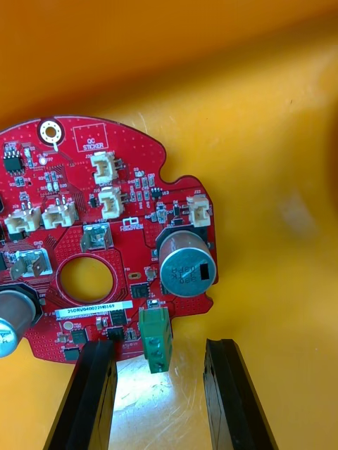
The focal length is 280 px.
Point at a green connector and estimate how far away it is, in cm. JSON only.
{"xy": [155, 330], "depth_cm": 9.2}
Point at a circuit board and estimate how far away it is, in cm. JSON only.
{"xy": [58, 191], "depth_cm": 8.7}
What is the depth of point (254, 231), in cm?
10.2
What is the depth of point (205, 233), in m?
0.09
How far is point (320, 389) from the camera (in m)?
0.11
